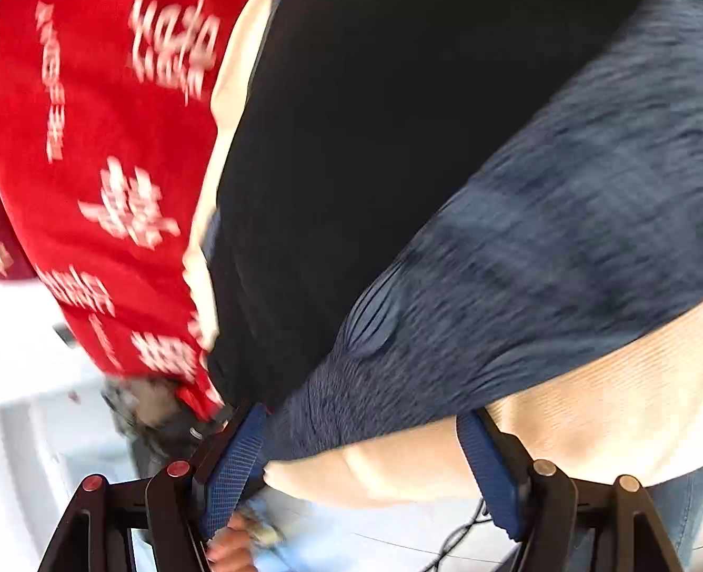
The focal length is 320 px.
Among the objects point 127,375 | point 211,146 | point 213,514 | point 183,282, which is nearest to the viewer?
point 213,514

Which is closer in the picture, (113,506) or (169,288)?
(113,506)

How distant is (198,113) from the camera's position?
36.9 centimetres

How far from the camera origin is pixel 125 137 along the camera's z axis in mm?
369

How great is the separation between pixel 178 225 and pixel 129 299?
14.24 inches

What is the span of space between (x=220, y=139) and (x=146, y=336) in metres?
0.843

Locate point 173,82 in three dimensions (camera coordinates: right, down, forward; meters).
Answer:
(-0.232, -0.274, 0.314)

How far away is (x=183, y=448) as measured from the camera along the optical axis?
115.9cm

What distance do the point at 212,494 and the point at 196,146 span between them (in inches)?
19.10

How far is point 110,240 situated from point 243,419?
67.2cm

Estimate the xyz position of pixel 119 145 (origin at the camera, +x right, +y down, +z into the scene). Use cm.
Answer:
(-36.6, -23.4, 37.7)

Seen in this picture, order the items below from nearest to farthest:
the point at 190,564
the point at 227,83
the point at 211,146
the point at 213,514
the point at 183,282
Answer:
the point at 190,564 < the point at 213,514 < the point at 227,83 < the point at 211,146 < the point at 183,282

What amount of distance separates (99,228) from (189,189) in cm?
24.7

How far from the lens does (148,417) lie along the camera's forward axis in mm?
1198

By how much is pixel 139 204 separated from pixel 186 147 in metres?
0.160

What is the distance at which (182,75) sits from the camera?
1.010 feet

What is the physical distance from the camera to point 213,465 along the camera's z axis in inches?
2.82

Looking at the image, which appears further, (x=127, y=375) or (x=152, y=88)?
(x=127, y=375)

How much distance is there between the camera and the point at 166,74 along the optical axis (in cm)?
30.1

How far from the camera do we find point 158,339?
959 millimetres

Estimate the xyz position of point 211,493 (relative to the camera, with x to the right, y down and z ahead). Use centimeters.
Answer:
(-3.6, 5.1, 6.3)

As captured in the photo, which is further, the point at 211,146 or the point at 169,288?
the point at 169,288

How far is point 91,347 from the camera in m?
1.043
